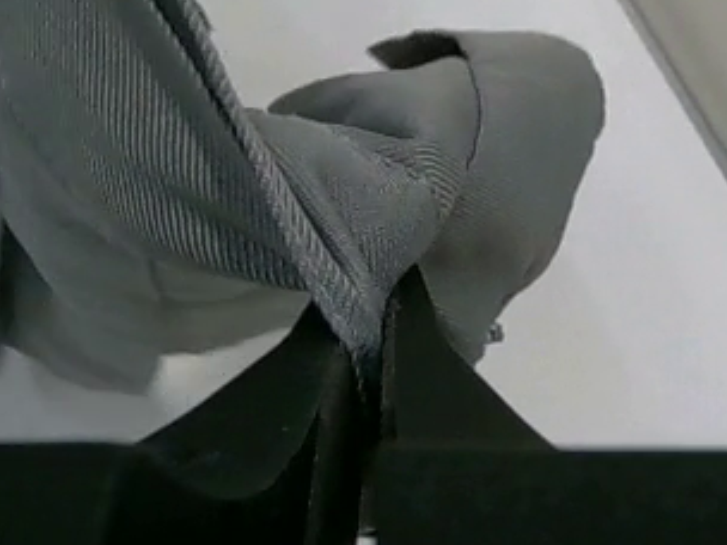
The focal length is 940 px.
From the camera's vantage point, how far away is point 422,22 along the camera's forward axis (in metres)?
0.663

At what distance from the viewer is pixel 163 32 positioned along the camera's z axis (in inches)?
5.03

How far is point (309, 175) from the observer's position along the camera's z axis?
0.136 m

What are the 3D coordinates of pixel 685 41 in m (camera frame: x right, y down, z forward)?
(0.257, -0.183, 0.721)

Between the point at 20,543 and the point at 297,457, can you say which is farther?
the point at 297,457

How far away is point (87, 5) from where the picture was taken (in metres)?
0.134

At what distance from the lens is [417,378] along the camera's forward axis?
9.6 cm

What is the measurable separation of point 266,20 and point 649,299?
0.330 metres

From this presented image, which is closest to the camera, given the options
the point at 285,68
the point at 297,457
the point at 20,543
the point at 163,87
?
the point at 20,543

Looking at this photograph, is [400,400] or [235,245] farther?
[235,245]

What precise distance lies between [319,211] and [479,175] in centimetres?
4.5

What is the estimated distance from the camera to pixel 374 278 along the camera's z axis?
132mm

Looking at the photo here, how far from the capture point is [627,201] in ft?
2.230

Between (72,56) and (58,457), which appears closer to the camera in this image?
(58,457)

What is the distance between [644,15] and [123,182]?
678 millimetres

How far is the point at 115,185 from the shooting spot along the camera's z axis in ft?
0.494

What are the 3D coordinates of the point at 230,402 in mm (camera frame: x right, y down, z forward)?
(-12, 12, 92)

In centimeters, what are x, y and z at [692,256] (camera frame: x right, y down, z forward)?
(24.4, -1.1, 68.6)

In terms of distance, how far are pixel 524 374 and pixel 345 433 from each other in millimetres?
541

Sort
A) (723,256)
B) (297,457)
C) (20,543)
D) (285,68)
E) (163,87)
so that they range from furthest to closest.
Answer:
1. (723,256)
2. (285,68)
3. (163,87)
4. (297,457)
5. (20,543)

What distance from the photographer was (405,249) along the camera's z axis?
0.142 metres

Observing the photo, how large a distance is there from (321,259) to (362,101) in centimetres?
5.0

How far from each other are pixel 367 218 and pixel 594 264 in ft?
1.769
